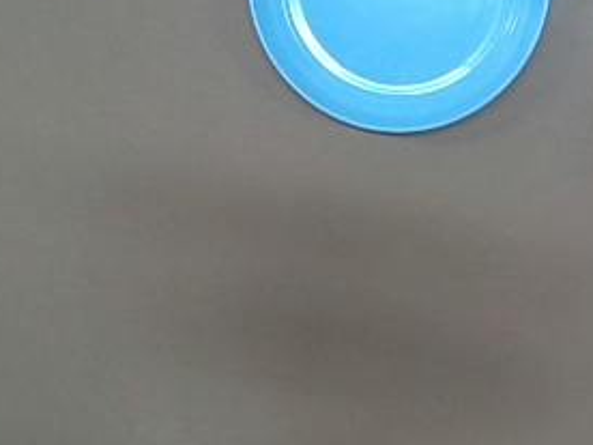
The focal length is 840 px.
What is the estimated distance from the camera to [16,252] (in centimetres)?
64.2

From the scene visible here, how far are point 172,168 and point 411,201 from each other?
0.559ft

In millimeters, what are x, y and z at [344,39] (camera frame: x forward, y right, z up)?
(561, 33, 124)

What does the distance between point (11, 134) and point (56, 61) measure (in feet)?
0.207

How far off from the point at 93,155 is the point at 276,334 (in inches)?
7.18

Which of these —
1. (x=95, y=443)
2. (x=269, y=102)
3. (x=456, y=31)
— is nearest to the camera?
(x=456, y=31)

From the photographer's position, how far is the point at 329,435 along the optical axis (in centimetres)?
63.8

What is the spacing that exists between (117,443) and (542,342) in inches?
13.01

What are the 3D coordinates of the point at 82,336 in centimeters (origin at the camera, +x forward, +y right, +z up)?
(65.0, -15.5, -8.3)

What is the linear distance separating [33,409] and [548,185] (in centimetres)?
42.1

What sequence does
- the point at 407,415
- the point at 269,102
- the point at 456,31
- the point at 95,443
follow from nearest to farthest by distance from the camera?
the point at 456,31 → the point at 269,102 → the point at 407,415 → the point at 95,443

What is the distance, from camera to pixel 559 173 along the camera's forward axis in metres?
0.565

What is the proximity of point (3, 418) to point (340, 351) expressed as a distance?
0.866 ft

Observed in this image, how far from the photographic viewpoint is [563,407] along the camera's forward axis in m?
0.604

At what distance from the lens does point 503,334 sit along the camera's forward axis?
59.8cm

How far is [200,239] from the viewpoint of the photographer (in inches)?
24.31

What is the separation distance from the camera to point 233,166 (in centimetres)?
60.1

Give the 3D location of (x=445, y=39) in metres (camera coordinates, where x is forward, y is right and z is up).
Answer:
(0.550, 0.101, 0.124)

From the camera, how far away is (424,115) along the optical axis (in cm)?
55.6

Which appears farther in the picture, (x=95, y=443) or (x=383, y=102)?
(x=95, y=443)

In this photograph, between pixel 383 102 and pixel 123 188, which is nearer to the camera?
pixel 383 102

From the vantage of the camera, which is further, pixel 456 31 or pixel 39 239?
pixel 39 239

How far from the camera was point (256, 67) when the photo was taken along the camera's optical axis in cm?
58.1
